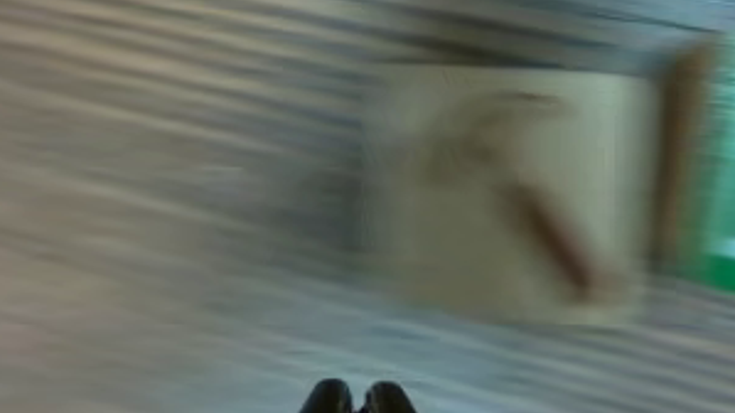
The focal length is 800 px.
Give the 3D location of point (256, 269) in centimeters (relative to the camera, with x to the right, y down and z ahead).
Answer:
(-1.9, 1.0, 13.5)

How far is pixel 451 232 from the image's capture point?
0.10m

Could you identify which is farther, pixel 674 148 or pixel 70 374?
pixel 70 374

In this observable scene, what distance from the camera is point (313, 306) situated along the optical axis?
134 mm

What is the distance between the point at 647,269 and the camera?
0.12 metres

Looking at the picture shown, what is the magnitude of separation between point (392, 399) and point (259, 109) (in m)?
0.06

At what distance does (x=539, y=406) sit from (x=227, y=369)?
0.05 metres

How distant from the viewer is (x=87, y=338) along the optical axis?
143 mm

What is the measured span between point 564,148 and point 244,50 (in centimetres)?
5.9

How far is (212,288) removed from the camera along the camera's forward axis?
0.448 ft

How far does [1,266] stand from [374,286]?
0.224 ft

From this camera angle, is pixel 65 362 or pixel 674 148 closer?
pixel 674 148

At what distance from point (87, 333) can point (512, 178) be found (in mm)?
86

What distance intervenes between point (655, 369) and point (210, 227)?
2.93 inches

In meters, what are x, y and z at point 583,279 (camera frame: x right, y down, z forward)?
(0.025, 0.008, 0.095)

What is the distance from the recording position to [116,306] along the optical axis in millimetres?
141

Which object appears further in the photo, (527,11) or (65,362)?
(65,362)

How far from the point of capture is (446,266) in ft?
0.32

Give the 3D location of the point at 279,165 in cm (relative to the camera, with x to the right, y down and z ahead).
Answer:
(-1.5, -0.7, 13.1)

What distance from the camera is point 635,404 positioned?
0.13m

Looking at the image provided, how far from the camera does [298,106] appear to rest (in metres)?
0.13
